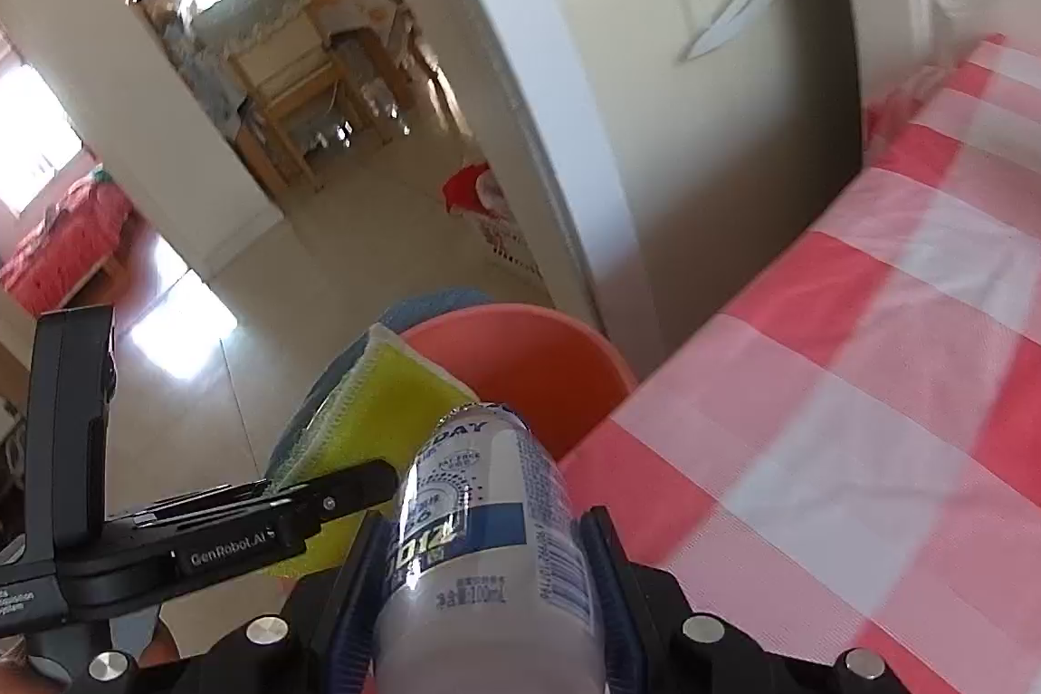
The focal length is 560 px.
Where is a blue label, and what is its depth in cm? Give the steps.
Position in the image: (499, 528)
Edges: (391, 564), (523, 514)
Span in pixels = √((523 - 391)² + (564 - 514)²) = 141 px
Actual span ≈ 2.5 cm
Depth = focal length · actual span / span in pixels = 560 · 2.5 / 141 = 9.9 cm
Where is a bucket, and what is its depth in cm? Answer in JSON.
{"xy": [540, 355], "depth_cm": 34.5}
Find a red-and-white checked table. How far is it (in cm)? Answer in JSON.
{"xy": [902, 428], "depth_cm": 12.9}
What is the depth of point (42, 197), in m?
3.175
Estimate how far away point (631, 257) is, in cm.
42.0
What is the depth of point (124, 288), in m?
2.771
